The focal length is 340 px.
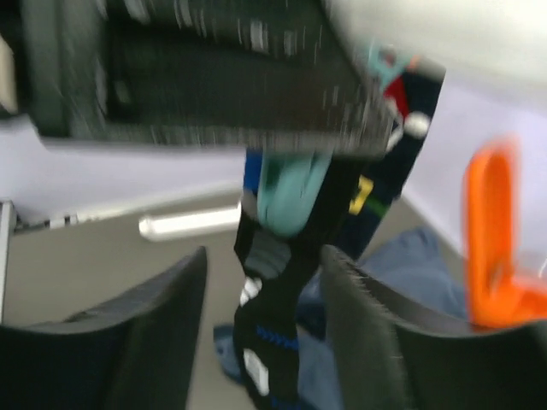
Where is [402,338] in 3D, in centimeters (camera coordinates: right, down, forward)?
(2.4, 2.4, 6.2)

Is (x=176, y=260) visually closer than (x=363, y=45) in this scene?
No

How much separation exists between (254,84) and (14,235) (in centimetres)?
59.1

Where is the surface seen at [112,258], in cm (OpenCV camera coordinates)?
(-24.3, 7.6, 50.2)

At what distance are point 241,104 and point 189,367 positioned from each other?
0.092m

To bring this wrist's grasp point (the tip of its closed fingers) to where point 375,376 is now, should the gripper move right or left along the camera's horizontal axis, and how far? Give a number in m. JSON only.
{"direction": "right", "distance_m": 0.028}

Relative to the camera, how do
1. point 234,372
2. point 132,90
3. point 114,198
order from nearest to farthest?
point 132,90 → point 234,372 → point 114,198

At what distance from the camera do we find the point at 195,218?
56.4cm

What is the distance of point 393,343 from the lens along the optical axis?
2.63 inches

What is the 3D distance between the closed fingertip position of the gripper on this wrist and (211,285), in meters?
0.369

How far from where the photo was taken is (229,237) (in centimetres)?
56.4

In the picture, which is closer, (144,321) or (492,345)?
(492,345)

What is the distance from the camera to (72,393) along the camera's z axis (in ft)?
0.173

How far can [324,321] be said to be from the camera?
1.522ft

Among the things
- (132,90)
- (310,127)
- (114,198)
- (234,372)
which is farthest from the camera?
(114,198)

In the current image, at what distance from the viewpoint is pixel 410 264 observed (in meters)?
0.500

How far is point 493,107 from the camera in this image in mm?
546

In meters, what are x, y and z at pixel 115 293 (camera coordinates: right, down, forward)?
(-0.219, 0.119, 0.462)

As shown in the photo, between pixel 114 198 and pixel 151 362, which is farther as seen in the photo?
pixel 114 198

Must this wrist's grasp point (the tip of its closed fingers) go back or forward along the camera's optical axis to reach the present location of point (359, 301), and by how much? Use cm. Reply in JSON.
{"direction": "back", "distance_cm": 5.8}

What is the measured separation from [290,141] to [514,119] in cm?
59.0

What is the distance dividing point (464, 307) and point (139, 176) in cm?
57.4

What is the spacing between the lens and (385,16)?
8.2 cm

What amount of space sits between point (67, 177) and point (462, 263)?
28.15 inches

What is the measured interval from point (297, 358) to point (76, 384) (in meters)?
0.332

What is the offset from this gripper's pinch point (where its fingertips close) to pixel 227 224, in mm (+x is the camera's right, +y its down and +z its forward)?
(-74, 8, 423)

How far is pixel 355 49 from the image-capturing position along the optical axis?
0.280 feet
